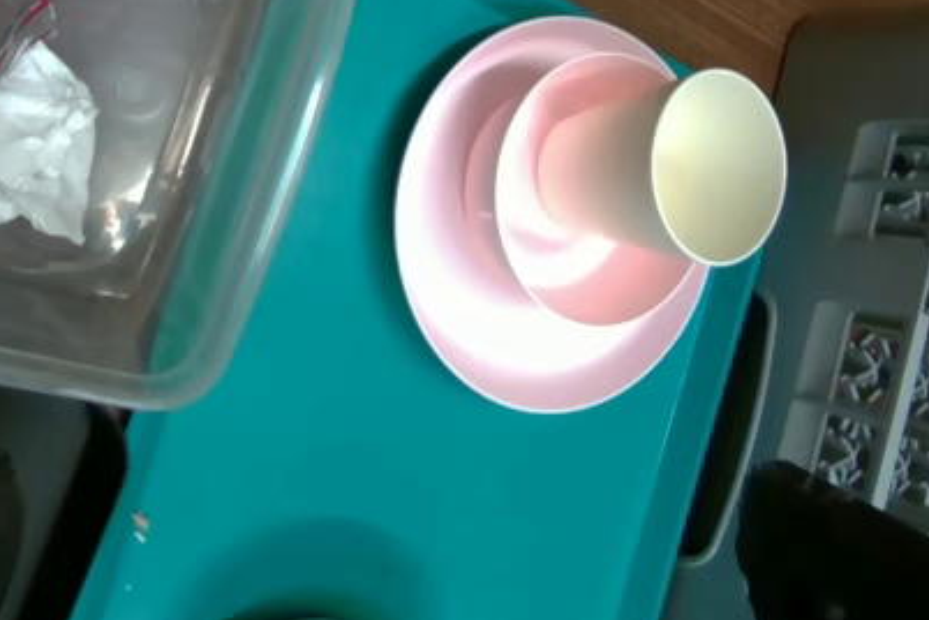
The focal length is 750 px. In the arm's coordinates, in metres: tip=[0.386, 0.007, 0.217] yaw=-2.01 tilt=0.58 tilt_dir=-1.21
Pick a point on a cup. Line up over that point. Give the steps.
Cup: at (662, 165)
Spot straight below the gripper: (187, 315)
Error right in the image ~ 0.186 m
Error up in the image ~ 0.048 m
Image right, in the arm's axes = (cos(yaw), sin(yaw)) = (cos(-2.01), sin(-2.01)) = (-0.425, -0.905)
Image up, in the arm's axes = (-sin(yaw), cos(yaw)) = (0.905, -0.425)
Move = error right * image right + error up * image up = 0.186 * (-0.425, -0.905) + 0.048 * (0.905, -0.425) = (-0.036, -0.189) m
Goal = tip + move = (0.386, 0.007) + (-0.036, -0.189) = (0.350, -0.182) m
Distance to move = sqrt((-0.036)**2 + (-0.189)**2) = 0.192 m
Lined up to begin with (within 0.02 m)? 0.192 >= 0.02, so no
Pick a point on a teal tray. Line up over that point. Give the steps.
Teal tray: at (347, 493)
Spot straight below the gripper: (187, 315)
Error right in the image ~ 0.088 m
Error up in the image ~ -0.103 m
Image right, in the arm's axes = (cos(yaw), sin(yaw)) = (cos(-2.01), sin(-2.01)) = (-0.425, -0.905)
Image up, in the arm's axes = (-sin(yaw), cos(yaw)) = (0.905, -0.425)
Move = error right * image right + error up * image up = 0.088 * (-0.425, -0.905) + (-0.103) * (0.905, -0.425) = (-0.131, -0.036) m
Goal = tip + move = (0.386, 0.007) + (-0.131, -0.036) = (0.255, -0.029) m
Distance to move = sqrt((-0.131)**2 + (-0.036)**2) = 0.136 m
Lined up to begin with (within 0.02 m)? 0.136 >= 0.02, so no
